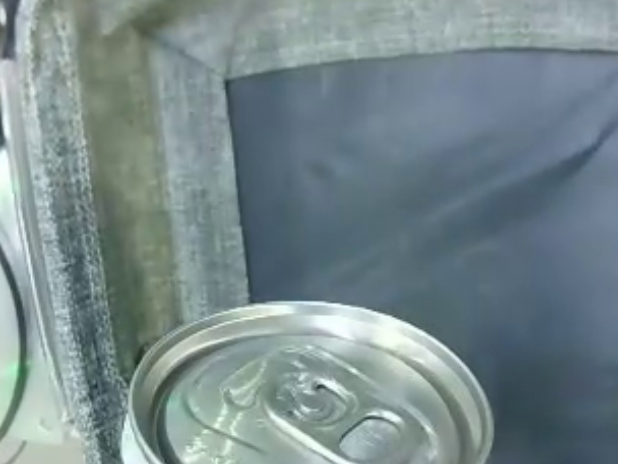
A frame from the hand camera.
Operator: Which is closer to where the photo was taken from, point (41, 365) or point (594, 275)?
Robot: point (594, 275)
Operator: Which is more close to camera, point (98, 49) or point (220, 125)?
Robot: point (98, 49)
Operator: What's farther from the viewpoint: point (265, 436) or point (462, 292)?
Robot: point (462, 292)
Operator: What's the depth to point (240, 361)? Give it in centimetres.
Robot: about 11.4 cm
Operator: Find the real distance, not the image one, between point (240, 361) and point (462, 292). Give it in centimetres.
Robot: about 15.5 cm
